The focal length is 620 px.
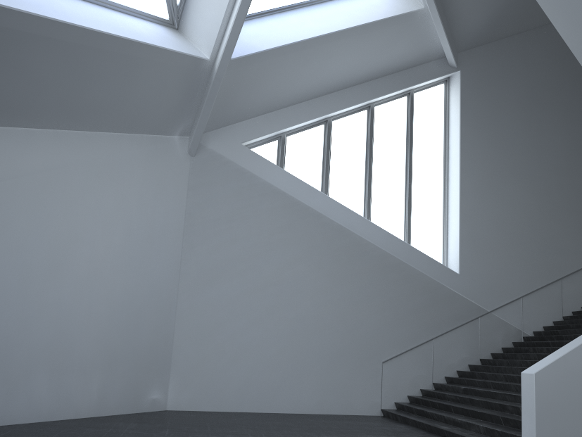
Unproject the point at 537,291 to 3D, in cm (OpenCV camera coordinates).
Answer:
(698, 208, 1780)

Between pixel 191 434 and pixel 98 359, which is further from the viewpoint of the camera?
pixel 98 359

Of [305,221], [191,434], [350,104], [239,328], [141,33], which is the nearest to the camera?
[191,434]

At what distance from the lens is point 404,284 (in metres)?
16.0

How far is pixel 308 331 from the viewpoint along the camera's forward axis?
14613 millimetres

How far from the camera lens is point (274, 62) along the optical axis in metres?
13.8

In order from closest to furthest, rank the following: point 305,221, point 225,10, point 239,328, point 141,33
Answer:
point 141,33, point 225,10, point 239,328, point 305,221

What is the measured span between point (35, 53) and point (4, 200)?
222 centimetres

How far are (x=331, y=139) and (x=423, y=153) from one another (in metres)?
2.92

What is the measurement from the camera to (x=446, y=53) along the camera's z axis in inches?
676

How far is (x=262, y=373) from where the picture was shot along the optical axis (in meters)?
14.0

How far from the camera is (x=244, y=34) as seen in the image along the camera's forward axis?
13.5m

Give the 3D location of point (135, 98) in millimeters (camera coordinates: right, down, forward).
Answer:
(-2886, -2232, 11563)

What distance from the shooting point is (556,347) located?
47.2 feet

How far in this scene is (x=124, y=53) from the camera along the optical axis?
34.3 feet

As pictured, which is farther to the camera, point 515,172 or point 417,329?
point 515,172

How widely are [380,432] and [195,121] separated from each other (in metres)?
7.47

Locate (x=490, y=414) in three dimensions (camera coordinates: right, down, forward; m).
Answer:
(3.54, 3.48, 11.11)

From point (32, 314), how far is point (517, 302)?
42.4 ft

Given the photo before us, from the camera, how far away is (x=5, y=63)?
872 cm

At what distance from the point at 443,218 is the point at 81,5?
1124 centimetres

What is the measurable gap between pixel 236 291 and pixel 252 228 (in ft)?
4.99

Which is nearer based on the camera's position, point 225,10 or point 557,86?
point 225,10
